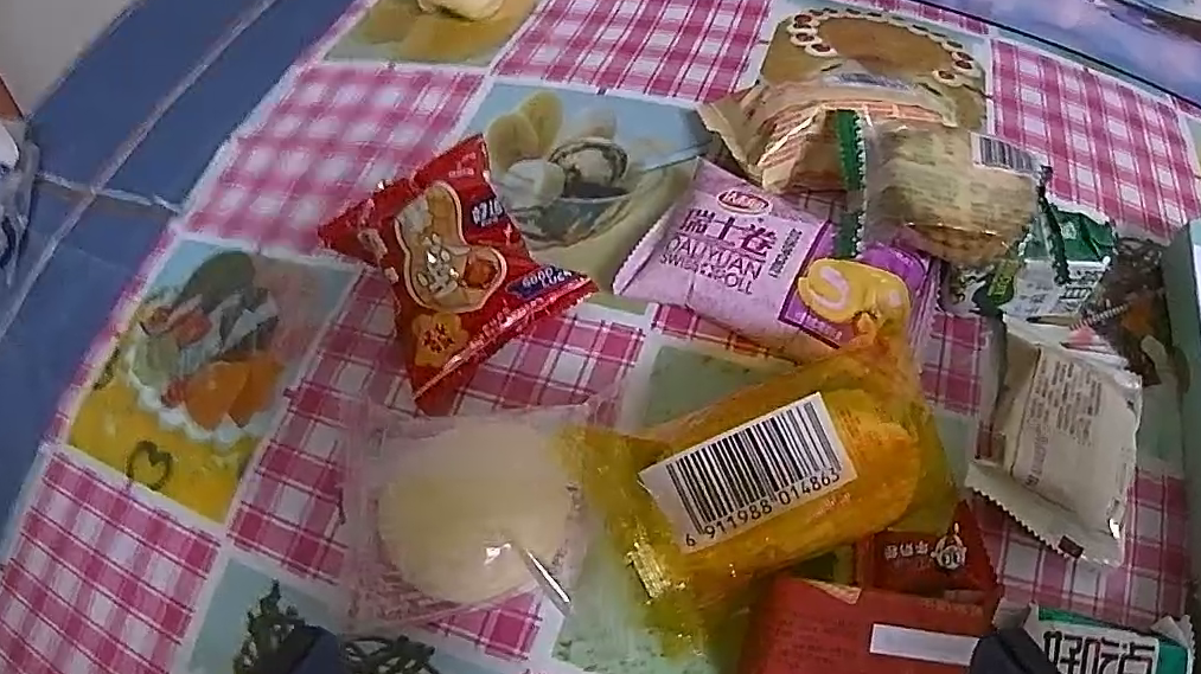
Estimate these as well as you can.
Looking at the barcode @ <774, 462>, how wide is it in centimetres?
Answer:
2.4 cm
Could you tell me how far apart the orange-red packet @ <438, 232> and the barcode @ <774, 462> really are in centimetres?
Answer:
13.8 cm
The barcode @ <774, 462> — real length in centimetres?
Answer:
4.9 cm
